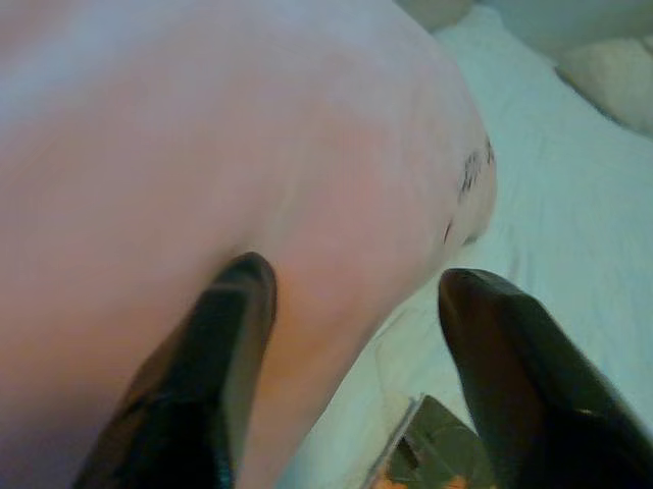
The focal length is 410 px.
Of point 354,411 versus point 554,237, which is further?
point 554,237

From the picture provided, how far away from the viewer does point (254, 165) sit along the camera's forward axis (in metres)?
0.111

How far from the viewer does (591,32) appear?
867mm

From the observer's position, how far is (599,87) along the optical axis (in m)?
0.826

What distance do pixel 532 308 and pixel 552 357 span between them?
13 mm

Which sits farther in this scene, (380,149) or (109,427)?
(380,149)

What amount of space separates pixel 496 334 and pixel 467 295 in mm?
17

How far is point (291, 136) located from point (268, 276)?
44 mm

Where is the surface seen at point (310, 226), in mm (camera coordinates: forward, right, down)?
(119, -5, -5)

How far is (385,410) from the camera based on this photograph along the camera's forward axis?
21.9 centimetres

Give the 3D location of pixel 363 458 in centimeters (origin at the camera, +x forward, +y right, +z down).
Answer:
(19.8, 1.8, 10.3)

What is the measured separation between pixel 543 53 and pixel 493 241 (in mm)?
670

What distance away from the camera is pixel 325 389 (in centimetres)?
12.1

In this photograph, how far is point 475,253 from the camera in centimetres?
34.2

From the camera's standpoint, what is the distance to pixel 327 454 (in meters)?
0.195

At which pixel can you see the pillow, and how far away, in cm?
(254, 131), 11.1 cm

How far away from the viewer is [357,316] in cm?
12.4
